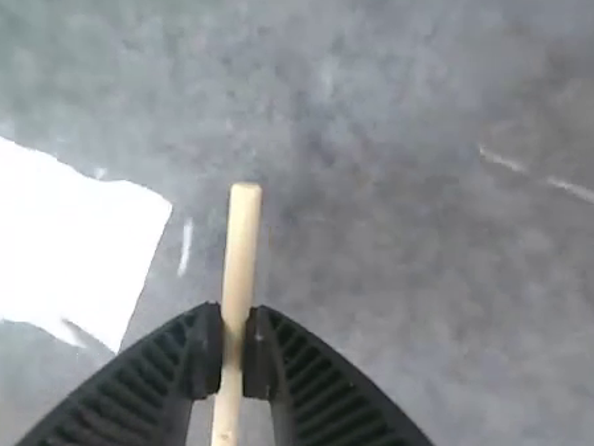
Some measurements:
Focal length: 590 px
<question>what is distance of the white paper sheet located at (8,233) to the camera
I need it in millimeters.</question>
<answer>139</answer>
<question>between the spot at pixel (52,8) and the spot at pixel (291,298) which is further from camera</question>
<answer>spot at pixel (291,298)</answer>
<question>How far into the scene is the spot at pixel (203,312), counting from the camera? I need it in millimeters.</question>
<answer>125</answer>
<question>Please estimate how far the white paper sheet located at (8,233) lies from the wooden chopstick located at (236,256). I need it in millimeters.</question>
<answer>56</answer>
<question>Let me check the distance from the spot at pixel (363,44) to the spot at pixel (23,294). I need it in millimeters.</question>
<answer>99</answer>
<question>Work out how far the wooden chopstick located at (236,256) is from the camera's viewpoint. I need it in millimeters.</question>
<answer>127</answer>
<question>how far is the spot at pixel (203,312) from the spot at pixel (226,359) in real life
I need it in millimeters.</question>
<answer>14</answer>
